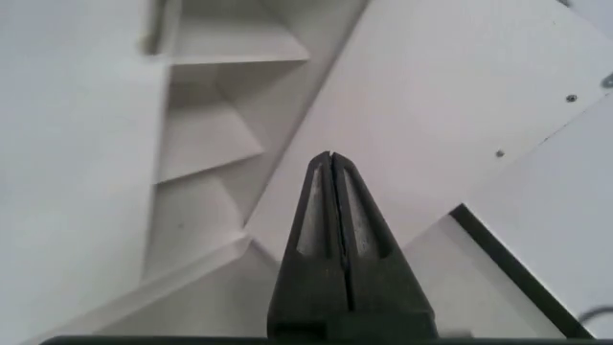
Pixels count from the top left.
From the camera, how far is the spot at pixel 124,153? about 21.1 cm
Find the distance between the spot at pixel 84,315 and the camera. about 27.8 cm
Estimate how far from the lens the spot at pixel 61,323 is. about 26.1 cm
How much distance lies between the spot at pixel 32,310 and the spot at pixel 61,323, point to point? about 4.3 cm
